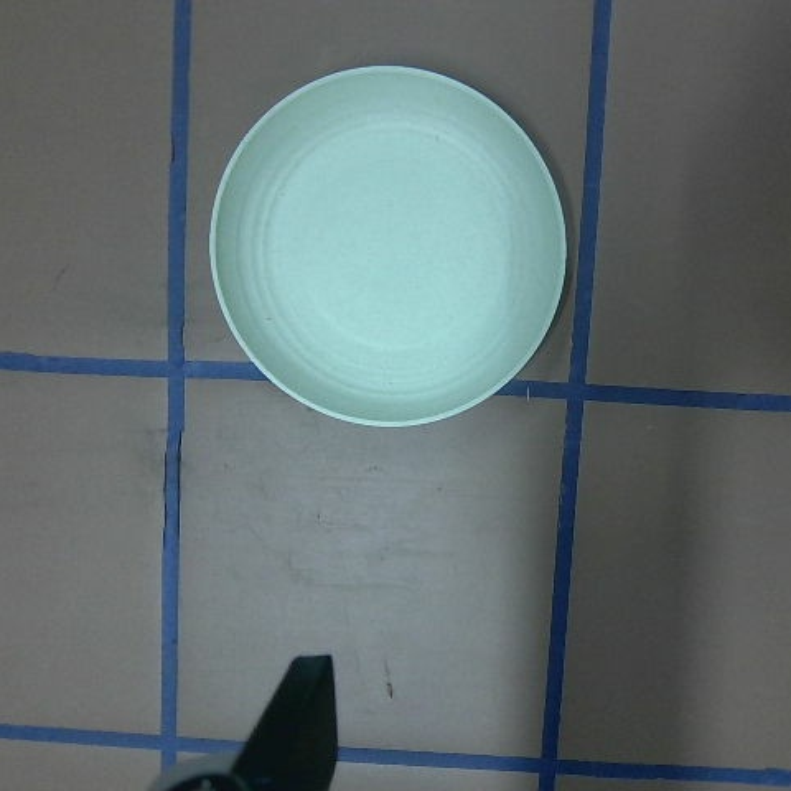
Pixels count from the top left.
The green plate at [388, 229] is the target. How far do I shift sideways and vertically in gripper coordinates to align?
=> To center the green plate at [388, 229] on the tool axis, the gripper moves 81 mm to the left and 125 mm up.
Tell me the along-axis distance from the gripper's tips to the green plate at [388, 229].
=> Looks like 303 mm.
